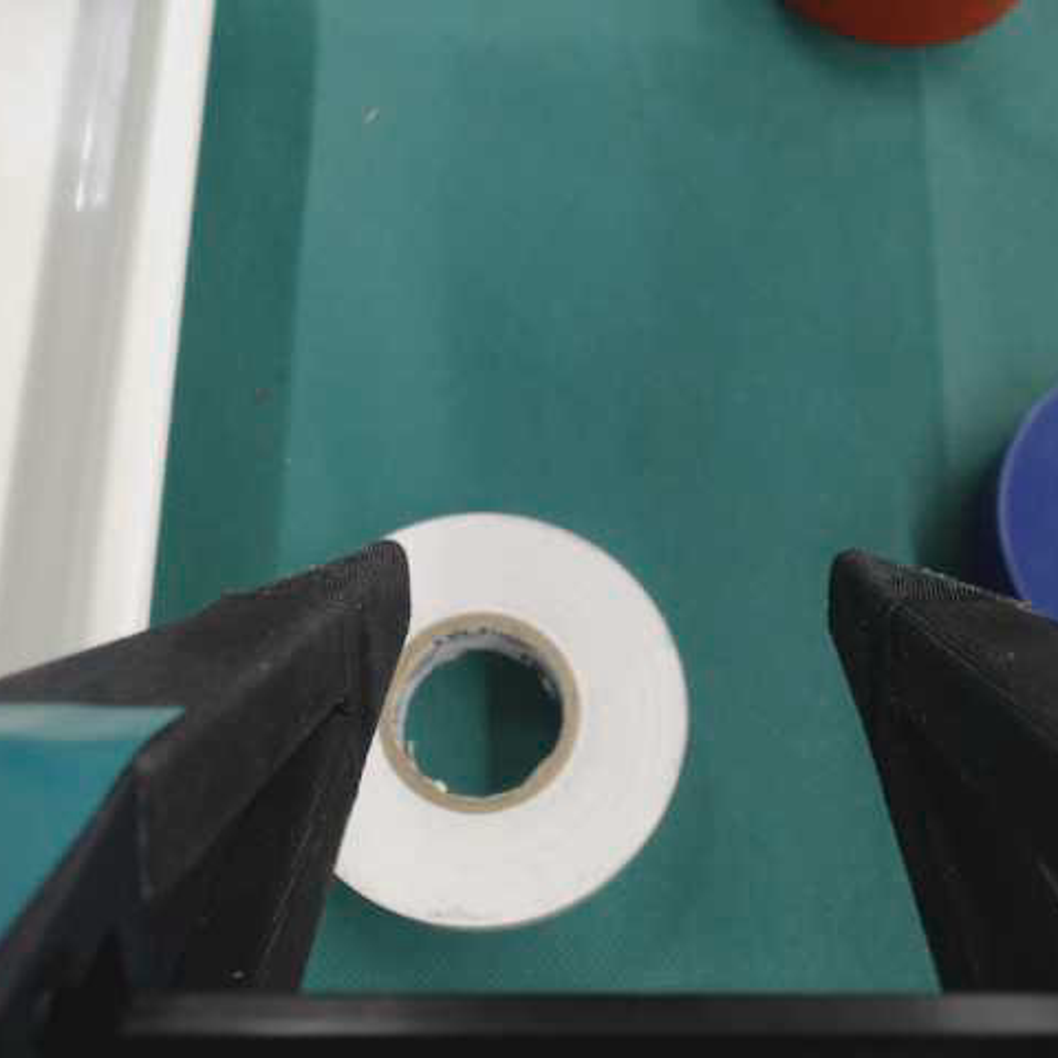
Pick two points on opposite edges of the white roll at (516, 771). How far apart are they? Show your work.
Real size ≈ 7.3 cm
Edges: (490, 927), (558, 529)
Apparent size = √((558 − 490)² + (927 − 529)²) = 404 px
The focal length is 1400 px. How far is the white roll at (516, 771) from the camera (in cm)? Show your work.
Distance from the camera = focal length × real size / apparent size = 1400 × 7.3 / 404 = 25.3 cm
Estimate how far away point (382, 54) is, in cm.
32.5
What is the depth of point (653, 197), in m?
0.314
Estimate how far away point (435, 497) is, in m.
0.287
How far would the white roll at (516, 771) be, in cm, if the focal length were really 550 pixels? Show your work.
Distance from the camera = focal length × real size / apparent size = 550 × 7.3 / 404 = 9.9 cm
